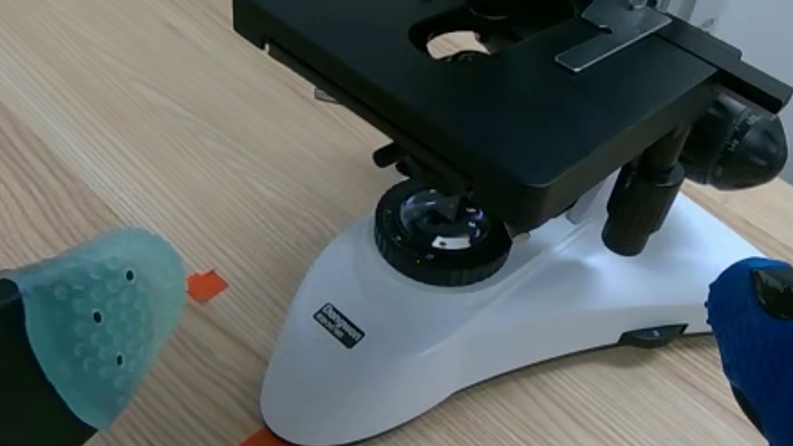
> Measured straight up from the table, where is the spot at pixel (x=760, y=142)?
approximately 13.5 cm
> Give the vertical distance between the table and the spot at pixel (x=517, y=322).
approximately 5.3 cm
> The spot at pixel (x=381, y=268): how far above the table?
approximately 7.0 cm
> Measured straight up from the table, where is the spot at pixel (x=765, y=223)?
approximately 0.0 cm
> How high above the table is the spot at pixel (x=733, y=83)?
approximately 18.1 cm
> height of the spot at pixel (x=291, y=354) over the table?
approximately 4.5 cm
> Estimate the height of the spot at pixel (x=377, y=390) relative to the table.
approximately 4.4 cm
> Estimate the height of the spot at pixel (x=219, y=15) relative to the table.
approximately 0.0 cm
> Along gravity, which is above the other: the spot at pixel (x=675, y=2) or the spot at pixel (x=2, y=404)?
the spot at pixel (x=2, y=404)
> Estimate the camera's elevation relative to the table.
approximately 30.2 cm
